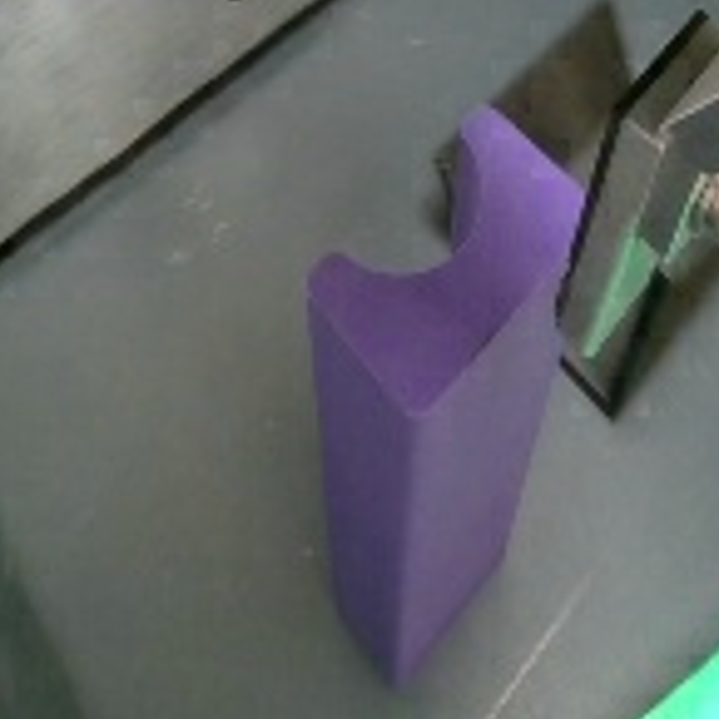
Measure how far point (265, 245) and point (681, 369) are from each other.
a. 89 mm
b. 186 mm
b.
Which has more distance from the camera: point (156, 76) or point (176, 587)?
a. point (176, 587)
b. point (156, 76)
b.
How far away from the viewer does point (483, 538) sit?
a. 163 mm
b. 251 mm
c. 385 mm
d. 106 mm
b.
